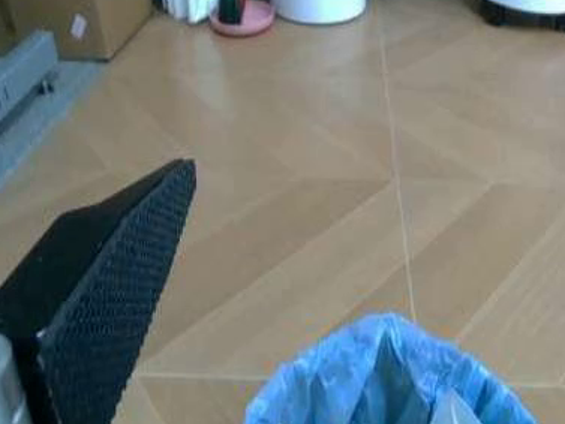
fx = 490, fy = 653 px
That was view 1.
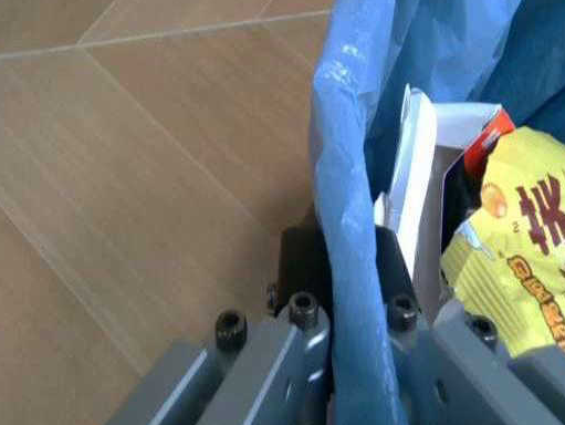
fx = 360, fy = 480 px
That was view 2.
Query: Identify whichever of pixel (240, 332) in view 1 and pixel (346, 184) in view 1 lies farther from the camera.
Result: pixel (346, 184) in view 1
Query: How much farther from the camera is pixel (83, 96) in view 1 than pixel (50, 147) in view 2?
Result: 3.0 ft
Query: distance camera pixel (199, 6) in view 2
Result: 1.4 ft
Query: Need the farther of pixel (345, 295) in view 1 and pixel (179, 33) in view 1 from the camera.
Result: pixel (179, 33) in view 1
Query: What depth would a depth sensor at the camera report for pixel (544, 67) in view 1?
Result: 4.4 ft
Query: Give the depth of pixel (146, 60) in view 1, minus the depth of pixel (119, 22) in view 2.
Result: 3.4 ft
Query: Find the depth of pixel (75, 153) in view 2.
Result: 1.3 ft
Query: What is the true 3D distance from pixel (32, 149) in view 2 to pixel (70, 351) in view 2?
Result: 0.5 ft
